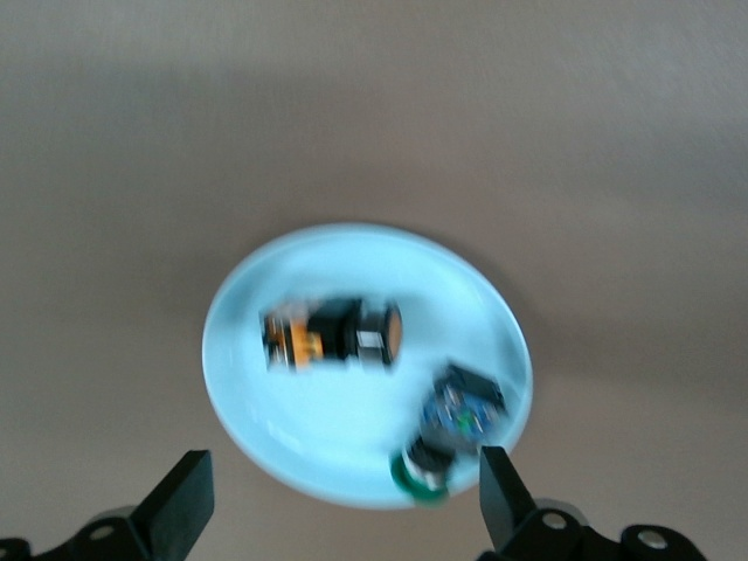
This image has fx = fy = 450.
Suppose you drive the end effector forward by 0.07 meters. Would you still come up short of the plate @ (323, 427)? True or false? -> True.
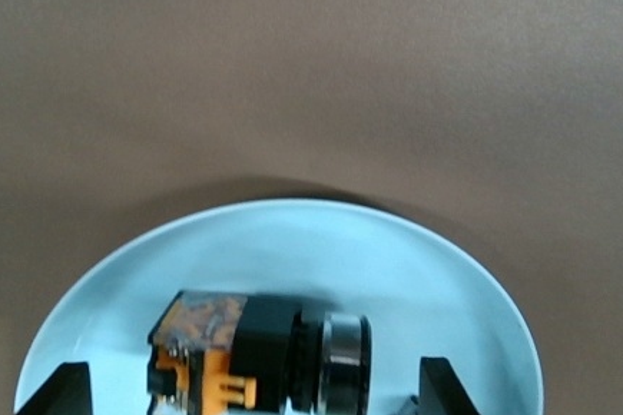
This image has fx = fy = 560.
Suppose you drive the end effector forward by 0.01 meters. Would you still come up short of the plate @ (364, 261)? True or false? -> True.
